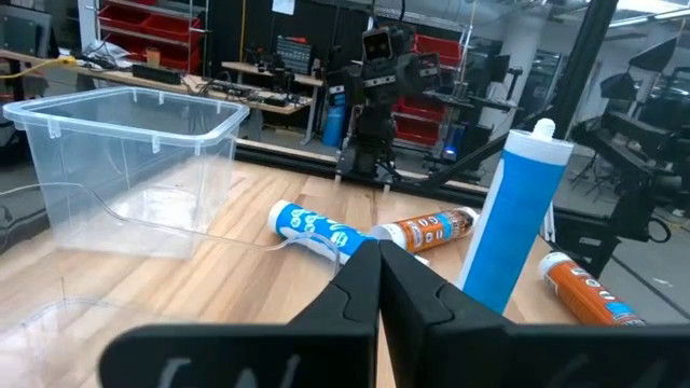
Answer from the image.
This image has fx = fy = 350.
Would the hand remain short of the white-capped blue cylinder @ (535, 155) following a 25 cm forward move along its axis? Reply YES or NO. NO.
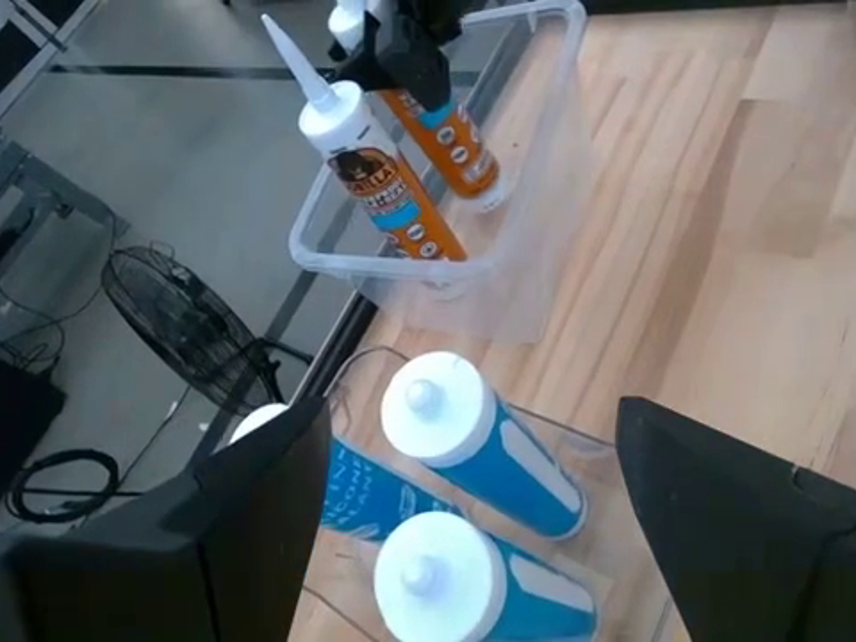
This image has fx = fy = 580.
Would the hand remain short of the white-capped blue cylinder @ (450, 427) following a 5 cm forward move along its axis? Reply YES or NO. YES.
